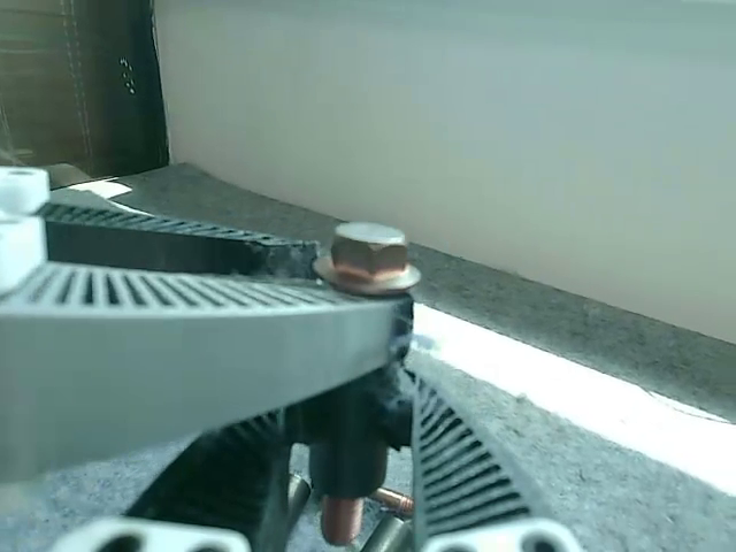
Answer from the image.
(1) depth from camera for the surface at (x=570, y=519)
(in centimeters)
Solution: approx. 26.4 centimeters
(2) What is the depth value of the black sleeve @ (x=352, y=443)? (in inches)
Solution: approx. 4.5 inches
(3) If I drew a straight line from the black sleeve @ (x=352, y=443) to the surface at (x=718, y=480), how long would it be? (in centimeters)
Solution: approx. 27.6 centimeters
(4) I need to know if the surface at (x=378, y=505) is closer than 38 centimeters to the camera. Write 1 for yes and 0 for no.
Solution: 1
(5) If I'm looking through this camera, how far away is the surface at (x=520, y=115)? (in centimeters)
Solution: approx. 45.7 centimeters
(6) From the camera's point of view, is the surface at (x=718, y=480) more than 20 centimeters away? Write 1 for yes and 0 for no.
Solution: 1
